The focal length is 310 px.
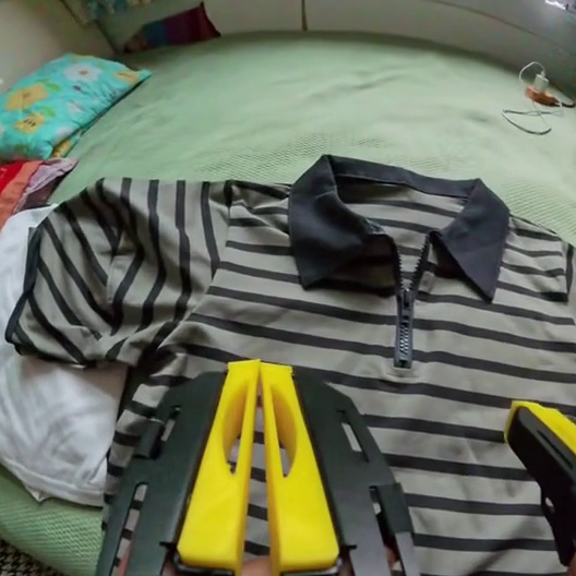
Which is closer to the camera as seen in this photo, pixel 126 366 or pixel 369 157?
pixel 126 366

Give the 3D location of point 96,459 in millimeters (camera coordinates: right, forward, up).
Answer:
(-255, 306, -209)

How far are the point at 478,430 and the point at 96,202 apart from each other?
2.118ft

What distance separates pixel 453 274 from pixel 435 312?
2.82 inches

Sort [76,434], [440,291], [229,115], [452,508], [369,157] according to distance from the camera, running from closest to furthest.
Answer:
[452,508] < [76,434] < [440,291] < [369,157] < [229,115]

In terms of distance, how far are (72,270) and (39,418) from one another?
225 millimetres

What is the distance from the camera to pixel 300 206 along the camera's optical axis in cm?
48.7

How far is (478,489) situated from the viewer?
0.866ft

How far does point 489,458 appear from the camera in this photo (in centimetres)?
28.1

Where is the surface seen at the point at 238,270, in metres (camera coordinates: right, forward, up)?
(-0.070, 0.439, 0.027)

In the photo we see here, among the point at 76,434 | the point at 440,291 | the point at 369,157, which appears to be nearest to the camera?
the point at 76,434

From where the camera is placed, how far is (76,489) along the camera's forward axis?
0.292 meters

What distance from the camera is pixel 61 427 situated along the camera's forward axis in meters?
0.313

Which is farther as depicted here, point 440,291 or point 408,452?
point 440,291

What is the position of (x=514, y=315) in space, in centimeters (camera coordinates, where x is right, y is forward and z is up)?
(32.3, 37.6, -1.6)

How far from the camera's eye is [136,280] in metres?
0.419

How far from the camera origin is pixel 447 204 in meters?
0.483

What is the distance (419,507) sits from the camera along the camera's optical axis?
0.264 m

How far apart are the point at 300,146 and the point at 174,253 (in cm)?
35.8

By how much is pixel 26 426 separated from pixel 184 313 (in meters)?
0.294

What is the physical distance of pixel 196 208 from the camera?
506 millimetres

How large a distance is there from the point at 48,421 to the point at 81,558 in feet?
0.719
